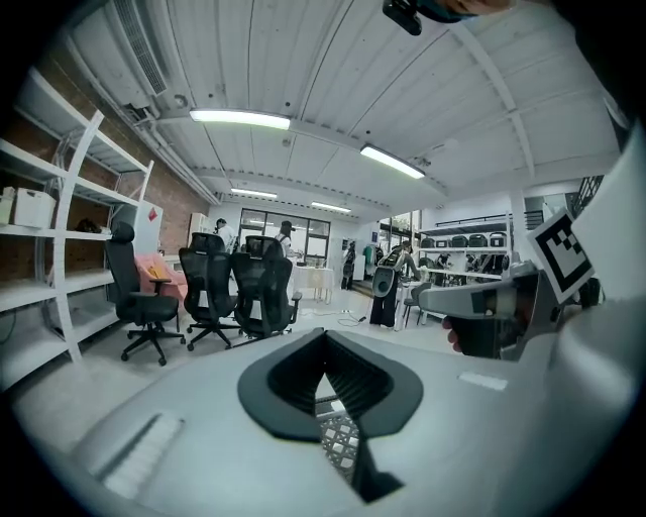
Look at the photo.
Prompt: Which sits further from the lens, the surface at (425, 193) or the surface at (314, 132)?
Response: Probably the surface at (425, 193).

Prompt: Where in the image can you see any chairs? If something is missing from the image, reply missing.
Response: (248, 294)

